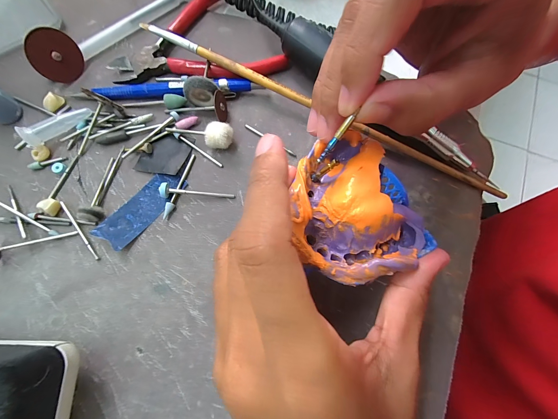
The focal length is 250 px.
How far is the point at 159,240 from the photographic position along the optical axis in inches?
6.31

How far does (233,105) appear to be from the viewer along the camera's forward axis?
0.187m

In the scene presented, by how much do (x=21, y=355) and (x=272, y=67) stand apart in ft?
0.704

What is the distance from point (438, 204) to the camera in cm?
17.3

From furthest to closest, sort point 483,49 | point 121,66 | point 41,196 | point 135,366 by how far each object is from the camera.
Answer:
point 121,66, point 41,196, point 135,366, point 483,49

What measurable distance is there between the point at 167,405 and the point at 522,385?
245 mm

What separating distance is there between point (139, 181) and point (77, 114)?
2.57 inches

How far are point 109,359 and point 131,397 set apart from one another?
2.4 centimetres

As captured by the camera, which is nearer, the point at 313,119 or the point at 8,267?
the point at 313,119

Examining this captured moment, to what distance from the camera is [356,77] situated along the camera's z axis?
0.301ft

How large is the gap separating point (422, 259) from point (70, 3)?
31.7 cm

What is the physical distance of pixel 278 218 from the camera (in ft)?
0.249

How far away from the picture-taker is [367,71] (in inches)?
3.53

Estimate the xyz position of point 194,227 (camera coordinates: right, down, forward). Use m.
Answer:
(-0.055, 0.012, 0.163)

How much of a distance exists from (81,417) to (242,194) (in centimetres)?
14.9

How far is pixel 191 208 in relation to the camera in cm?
16.7

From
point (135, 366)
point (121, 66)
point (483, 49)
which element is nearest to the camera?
point (483, 49)

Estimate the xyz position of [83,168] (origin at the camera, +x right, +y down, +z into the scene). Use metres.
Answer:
(-0.132, -0.027, 0.170)

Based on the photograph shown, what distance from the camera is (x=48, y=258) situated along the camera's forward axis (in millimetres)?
155

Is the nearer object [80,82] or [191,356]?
[191,356]

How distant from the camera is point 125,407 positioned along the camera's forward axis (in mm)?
136

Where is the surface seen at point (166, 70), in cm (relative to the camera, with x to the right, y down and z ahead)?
(-8.3, -10.3, 18.7)

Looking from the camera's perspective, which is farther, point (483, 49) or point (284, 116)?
point (284, 116)
